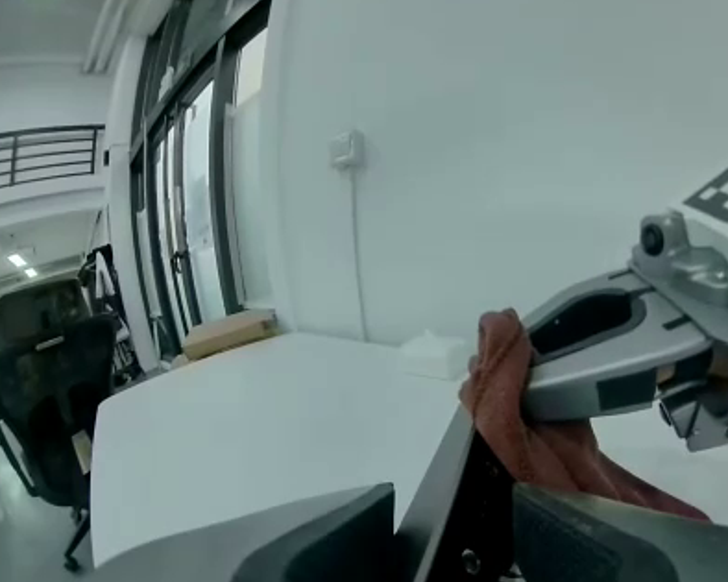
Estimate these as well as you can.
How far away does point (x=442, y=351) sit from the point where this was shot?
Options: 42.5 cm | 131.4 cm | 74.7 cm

42.5 cm

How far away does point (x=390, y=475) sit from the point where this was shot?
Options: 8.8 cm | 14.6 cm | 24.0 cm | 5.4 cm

24.0 cm

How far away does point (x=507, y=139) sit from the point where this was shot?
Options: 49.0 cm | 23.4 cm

49.0 cm

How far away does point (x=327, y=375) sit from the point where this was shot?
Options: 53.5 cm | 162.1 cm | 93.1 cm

53.5 cm

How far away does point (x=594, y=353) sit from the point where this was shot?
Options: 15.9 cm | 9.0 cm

9.0 cm

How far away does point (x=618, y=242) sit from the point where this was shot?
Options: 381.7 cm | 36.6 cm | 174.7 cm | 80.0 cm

36.6 cm

